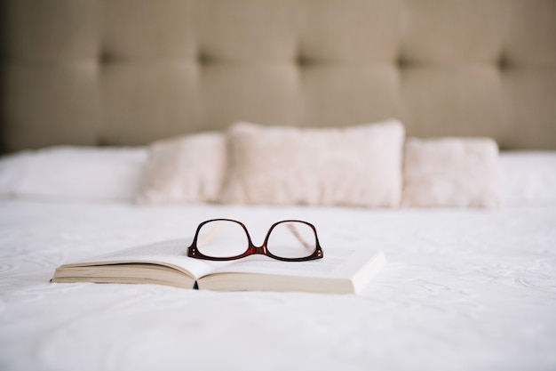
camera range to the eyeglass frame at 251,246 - 31.9 in
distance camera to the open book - 29.0 in
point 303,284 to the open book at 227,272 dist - 2.8 in
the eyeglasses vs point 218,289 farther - the eyeglasses
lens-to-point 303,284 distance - 28.6 in
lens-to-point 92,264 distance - 30.3 in
